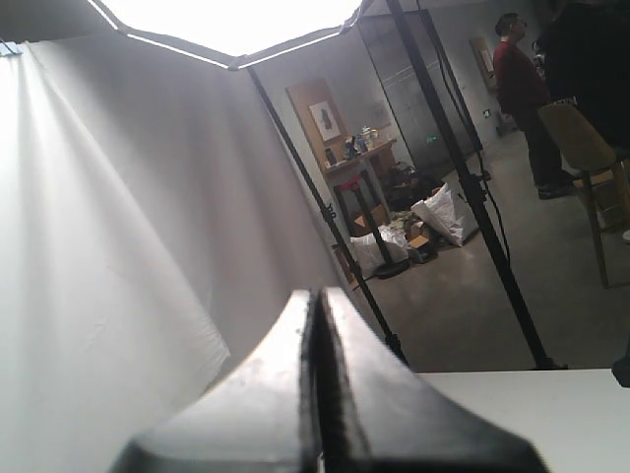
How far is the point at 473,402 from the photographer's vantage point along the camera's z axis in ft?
2.647

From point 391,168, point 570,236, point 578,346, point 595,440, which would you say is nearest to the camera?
point 595,440

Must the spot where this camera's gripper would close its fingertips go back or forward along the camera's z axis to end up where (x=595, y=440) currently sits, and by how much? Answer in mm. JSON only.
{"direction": "forward", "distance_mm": 514}

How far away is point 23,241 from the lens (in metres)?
0.720

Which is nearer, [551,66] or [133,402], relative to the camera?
[133,402]

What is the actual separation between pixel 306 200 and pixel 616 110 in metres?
1.584

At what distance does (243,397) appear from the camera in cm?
7.2

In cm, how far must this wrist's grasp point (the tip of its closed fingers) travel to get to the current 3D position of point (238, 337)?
86.1

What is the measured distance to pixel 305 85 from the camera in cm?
391.1

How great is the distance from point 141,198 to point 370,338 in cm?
85.5

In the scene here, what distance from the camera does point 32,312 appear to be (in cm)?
70.0

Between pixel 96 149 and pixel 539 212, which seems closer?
pixel 96 149

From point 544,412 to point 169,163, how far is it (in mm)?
763

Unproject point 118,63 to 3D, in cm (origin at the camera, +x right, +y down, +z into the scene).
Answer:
(-36.8, -28.6, 93.0)

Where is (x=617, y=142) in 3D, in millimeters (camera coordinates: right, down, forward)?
(1280, -301, 2052)

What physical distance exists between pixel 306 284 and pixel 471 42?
425.0 cm

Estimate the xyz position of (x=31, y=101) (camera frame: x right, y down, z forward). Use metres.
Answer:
(-0.451, -0.182, 0.789)

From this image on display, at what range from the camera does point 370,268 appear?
3327mm

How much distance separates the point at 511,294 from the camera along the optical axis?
49.95 inches

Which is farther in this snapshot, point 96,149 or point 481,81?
point 481,81

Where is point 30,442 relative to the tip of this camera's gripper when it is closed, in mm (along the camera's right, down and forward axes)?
(-380, 275, 537)

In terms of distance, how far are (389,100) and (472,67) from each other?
983mm

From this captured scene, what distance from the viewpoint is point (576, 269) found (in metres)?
2.452

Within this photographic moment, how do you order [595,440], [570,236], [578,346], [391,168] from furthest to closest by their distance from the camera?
[391,168]
[570,236]
[578,346]
[595,440]

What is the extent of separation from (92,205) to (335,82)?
11.603 ft

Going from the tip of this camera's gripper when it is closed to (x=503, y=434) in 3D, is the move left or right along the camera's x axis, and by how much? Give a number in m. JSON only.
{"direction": "right", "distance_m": 0.020}

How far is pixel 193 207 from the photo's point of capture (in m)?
0.954
